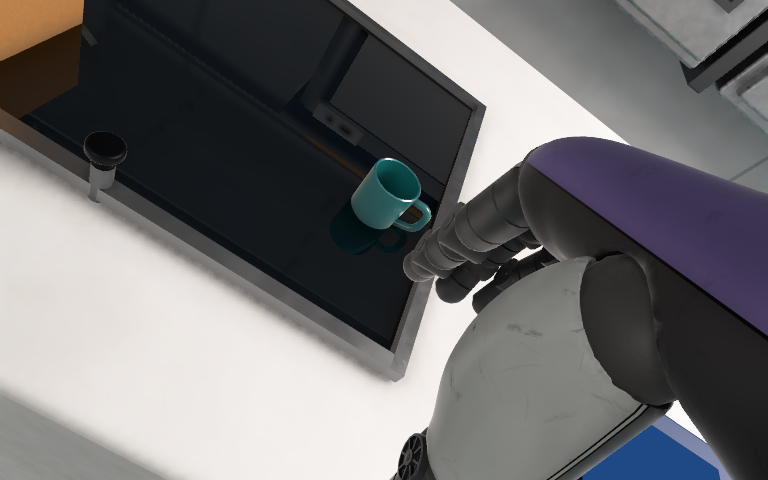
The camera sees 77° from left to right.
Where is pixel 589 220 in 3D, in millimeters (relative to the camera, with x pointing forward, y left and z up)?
(142, -61, 6)

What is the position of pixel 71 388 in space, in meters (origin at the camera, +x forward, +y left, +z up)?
(0.412, 0.267, -0.127)

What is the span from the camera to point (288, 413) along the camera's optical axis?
1.625ft

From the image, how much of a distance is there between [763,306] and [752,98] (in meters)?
2.579

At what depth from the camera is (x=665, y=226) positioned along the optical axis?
11.5cm

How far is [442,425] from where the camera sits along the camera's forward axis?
149mm

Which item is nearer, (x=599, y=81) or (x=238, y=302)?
(x=238, y=302)

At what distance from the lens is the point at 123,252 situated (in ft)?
1.631

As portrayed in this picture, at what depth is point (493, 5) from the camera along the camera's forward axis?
2.674 metres

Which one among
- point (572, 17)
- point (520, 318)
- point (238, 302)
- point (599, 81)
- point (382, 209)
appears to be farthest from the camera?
point (599, 81)

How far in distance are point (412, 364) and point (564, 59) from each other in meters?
2.644

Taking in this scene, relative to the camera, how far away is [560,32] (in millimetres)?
2665

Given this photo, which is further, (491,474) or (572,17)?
(572,17)

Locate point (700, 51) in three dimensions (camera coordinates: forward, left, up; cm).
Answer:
(201.7, -132.3, 78.8)

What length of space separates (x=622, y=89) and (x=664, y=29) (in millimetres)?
788

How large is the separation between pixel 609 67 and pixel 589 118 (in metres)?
1.617

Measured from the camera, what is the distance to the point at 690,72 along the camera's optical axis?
221.4cm

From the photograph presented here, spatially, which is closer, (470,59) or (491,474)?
(491,474)

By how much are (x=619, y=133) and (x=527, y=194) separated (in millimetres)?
3144

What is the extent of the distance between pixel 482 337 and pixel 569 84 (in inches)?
120.02

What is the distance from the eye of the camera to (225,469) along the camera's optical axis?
0.439 m

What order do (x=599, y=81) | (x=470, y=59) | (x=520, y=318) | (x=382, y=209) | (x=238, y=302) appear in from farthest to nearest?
(x=599, y=81), (x=470, y=59), (x=382, y=209), (x=238, y=302), (x=520, y=318)

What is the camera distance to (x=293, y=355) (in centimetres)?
53.2
